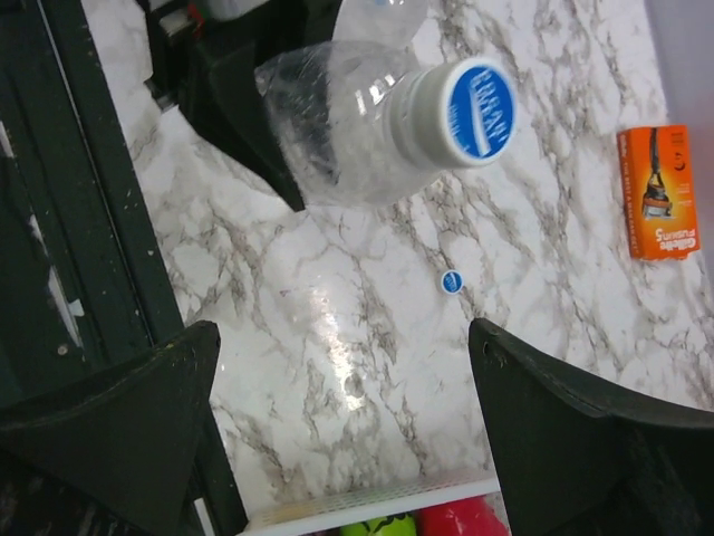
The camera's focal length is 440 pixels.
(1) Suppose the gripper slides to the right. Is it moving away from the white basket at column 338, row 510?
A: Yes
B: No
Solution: A: Yes
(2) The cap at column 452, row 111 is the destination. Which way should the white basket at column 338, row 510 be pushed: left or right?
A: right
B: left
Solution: A: right
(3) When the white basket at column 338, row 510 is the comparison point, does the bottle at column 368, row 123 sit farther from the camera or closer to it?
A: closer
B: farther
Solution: A: closer
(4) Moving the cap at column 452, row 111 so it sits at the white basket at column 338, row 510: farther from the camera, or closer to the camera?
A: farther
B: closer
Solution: A: farther
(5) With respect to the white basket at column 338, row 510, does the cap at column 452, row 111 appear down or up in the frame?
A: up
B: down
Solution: A: up
